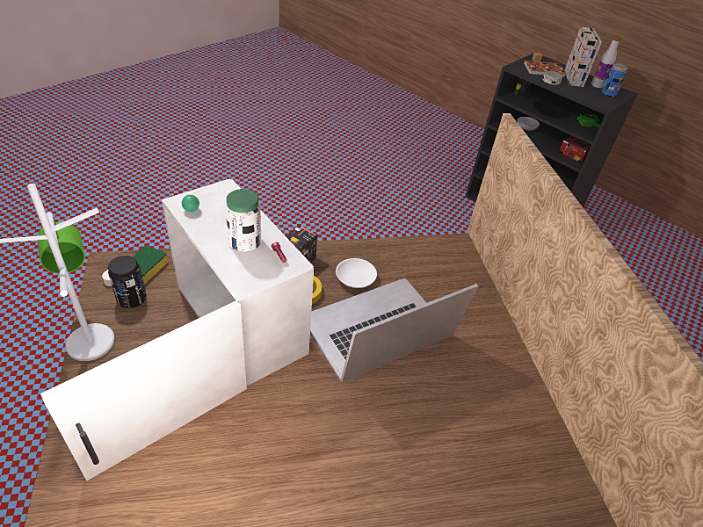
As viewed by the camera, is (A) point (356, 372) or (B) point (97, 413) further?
(A) point (356, 372)

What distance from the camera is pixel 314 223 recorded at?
2.890 meters

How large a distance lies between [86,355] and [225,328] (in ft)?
1.427

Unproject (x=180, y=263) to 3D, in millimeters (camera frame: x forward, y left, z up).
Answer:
(1429, 447, -1)

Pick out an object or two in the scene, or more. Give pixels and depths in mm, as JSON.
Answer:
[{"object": "mug", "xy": [67, 249], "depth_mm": 1305}, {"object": "laptop", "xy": [386, 333], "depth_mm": 1225}, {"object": "bowl", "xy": [356, 272], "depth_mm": 1588}, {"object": "jar", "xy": [126, 281], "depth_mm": 1351}]

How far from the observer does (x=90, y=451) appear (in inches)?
38.80

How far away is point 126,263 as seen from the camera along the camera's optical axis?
136.2cm

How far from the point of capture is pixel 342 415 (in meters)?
1.250

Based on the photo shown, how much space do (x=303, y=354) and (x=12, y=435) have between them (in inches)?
49.39

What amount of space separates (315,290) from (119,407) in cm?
61.4

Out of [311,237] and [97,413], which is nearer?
[97,413]

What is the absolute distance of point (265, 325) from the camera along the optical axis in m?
1.182

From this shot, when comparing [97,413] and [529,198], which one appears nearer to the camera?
[97,413]

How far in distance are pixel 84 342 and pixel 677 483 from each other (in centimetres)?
127.7

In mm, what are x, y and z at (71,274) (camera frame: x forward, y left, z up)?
(2474, 1268, -50)

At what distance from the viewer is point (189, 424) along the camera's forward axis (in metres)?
1.199

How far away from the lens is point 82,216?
3.590 ft

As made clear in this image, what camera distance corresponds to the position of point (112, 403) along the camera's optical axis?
1001 mm
